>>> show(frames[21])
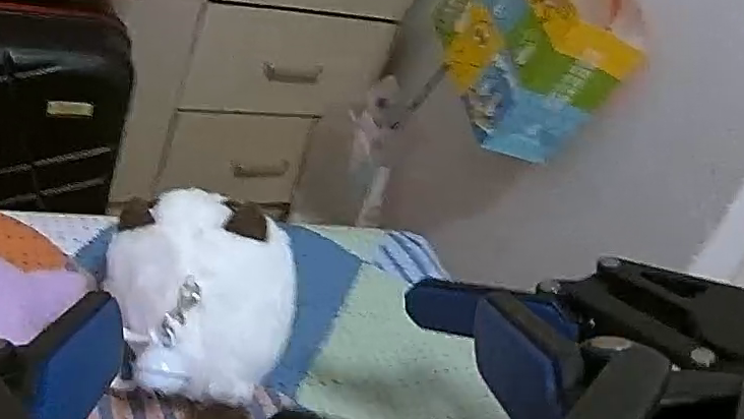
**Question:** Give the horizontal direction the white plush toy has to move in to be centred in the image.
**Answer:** right

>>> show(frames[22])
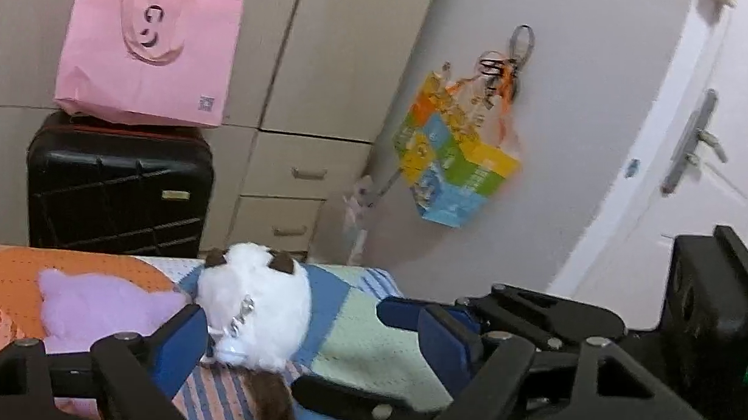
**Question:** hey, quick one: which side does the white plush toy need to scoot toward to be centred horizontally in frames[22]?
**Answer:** right

